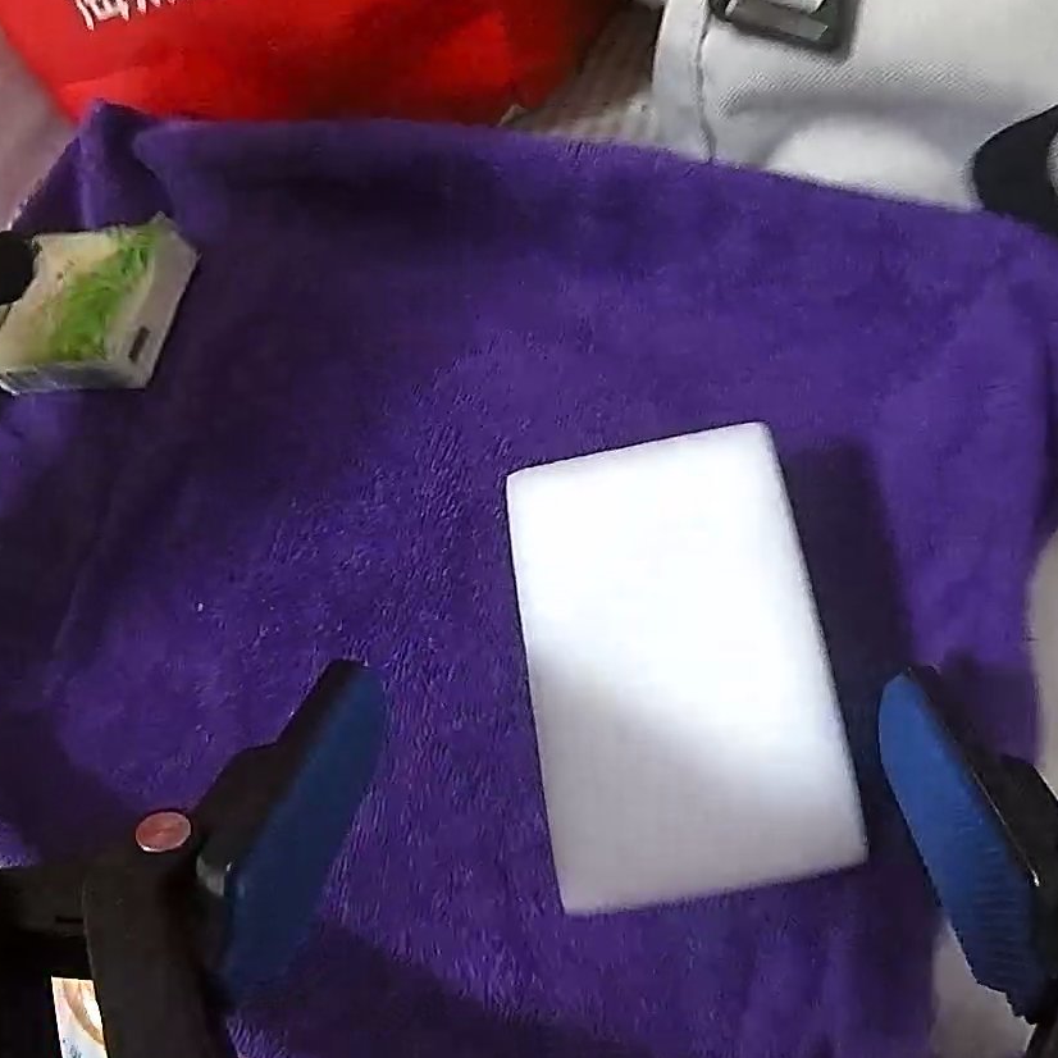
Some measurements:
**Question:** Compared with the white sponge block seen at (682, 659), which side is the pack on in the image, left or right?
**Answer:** Left

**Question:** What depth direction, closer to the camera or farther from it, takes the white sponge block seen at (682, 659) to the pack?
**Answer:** Farther

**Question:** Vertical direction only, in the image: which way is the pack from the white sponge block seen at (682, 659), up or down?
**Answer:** Up

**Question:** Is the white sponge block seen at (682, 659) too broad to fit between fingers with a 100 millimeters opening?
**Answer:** No

